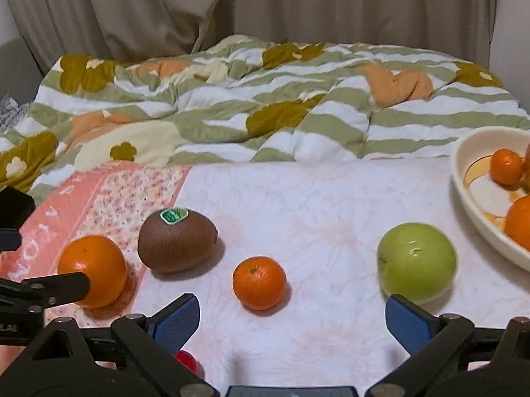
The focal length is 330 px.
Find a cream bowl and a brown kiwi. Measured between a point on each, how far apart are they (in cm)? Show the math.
Cream bowl: pixel (481, 142), depth: about 29.4 cm
Brown kiwi: pixel (176, 238), depth: about 22.5 cm
Offset across the image: about 29.8 cm
Depth offset = 29.4 - 22.5 = 6.9 cm
Distance = sqrt(offset across the image^2 + depth offset^2) = sqrt(29.8^2 + 6.9^2) = 30.6 cm
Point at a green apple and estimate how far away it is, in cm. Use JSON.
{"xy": [416, 256], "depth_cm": 18.6}
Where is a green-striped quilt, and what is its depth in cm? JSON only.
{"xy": [246, 99], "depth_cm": 79.0}
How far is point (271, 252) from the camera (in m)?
0.252
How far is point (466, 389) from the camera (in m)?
0.052
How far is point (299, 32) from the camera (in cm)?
122.8
